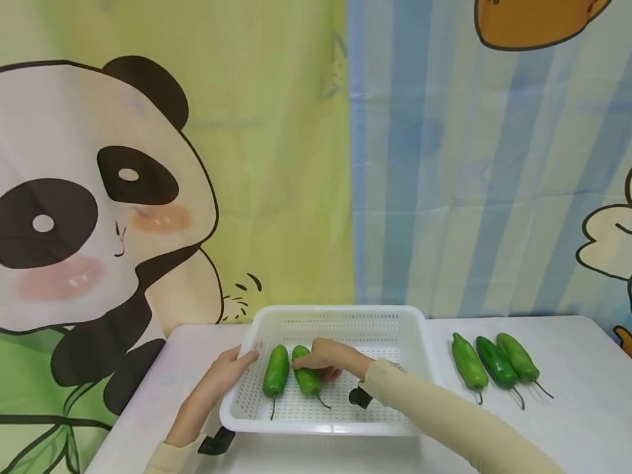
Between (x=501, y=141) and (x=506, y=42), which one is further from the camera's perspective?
(x=501, y=141)

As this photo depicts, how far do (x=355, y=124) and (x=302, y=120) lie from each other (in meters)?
0.086

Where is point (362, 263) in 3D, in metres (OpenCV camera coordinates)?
(0.098, 0.061, 0.640)

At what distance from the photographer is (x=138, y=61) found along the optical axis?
18.53 inches

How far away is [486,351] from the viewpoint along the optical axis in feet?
1.998

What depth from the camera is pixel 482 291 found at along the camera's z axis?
2.219 ft

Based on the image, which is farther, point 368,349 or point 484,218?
point 368,349

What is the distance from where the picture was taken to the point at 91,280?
19.43 inches

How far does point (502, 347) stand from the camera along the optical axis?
2.025 feet

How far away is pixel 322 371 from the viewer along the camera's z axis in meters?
0.617

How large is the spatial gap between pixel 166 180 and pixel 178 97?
16.4 centimetres

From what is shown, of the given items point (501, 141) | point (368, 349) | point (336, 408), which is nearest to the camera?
point (501, 141)

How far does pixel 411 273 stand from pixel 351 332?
192 millimetres

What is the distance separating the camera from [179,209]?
610 mm

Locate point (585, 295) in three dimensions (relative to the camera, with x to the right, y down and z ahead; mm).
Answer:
(616, 149, 668)

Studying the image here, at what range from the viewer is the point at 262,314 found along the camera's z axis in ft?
2.125

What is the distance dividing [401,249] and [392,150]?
8.58 inches

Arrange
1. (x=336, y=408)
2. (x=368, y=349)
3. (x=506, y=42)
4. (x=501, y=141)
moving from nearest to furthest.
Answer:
(x=506, y=42) < (x=501, y=141) < (x=336, y=408) < (x=368, y=349)

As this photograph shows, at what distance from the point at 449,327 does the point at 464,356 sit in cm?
12.4

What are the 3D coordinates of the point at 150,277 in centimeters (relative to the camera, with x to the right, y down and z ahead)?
(-34.8, 9.6, 67.6)

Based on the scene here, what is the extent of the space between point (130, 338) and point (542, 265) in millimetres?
858

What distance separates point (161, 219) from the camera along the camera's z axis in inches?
24.29

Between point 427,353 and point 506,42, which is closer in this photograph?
point 506,42
